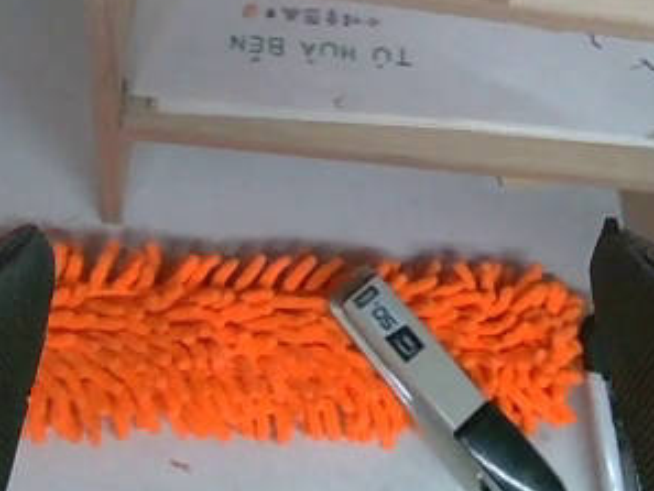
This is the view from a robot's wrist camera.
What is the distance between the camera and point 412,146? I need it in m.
Close to 0.400 m.
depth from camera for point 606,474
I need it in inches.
I'd estimate 19.5 in.
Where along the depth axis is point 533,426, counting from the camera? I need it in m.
About 0.488 m.
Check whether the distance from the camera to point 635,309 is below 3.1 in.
No
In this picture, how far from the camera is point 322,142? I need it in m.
About 0.393 m.
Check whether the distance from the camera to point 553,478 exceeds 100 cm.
No
